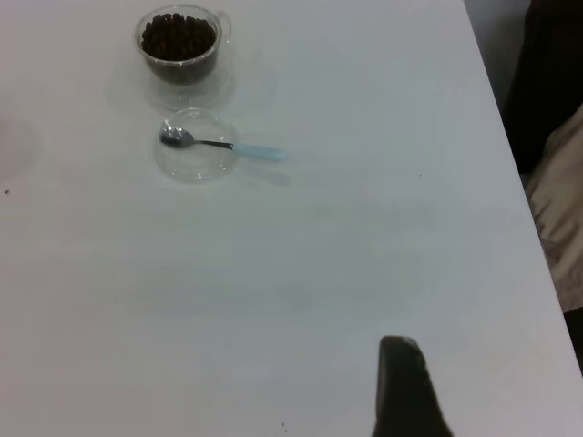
**What's the camera's distance to the point at 166,401?
[1] 247 mm [2] 76 mm [3] 446 mm [4] 137 mm**
3

**What is the direct line distance between the point at 166,401 and the coffee cup located at 178,45?
[1] 230 mm [2] 337 mm [3] 107 mm [4] 157 mm**
2

**What's the range from the camera to the point at 84,211?
[1] 861 mm [2] 1394 mm [3] 532 mm**
3

**depth of the coffee cup located at 178,45
[1] 290 mm [2] 555 mm**
2

**Less than 200 mm between the lens and the point at 298,190?
[1] No [2] Yes**
1

**I'd like the distance from the camera to the point at 482,320.
[1] 170 mm [2] 343 mm [3] 242 mm [4] 487 mm**
4

